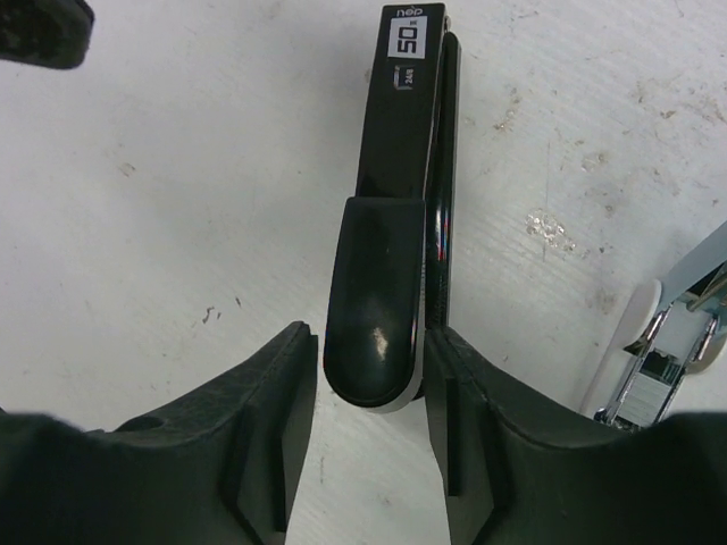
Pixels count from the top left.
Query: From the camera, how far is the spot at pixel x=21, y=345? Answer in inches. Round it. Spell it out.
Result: Ten inches.
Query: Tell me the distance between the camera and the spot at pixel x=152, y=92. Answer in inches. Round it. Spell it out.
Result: Nine inches.
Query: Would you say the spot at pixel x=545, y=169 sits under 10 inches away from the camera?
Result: Yes.
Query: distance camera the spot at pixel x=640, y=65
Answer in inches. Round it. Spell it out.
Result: Seven inches.
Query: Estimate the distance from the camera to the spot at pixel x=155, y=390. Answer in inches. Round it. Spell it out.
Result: Nine inches.
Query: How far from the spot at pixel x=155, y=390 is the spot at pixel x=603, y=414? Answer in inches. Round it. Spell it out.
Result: Eight inches.
